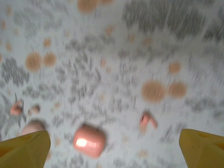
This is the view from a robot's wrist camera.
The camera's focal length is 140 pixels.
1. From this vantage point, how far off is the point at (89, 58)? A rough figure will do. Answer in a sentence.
It's roughly 270 mm from the lens.
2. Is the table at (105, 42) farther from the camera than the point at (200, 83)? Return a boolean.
True
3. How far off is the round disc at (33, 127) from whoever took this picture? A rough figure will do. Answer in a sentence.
I'd estimate 275 mm.
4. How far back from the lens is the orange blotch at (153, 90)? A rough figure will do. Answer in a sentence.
The depth is 242 mm.
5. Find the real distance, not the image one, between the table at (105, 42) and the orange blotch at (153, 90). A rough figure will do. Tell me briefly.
Estimated: 129 mm.
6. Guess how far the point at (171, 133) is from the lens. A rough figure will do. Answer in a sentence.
Its depth is about 234 mm.
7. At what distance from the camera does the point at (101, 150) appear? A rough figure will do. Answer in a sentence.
It's about 243 mm away.
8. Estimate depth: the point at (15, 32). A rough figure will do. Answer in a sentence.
The depth is 312 mm.
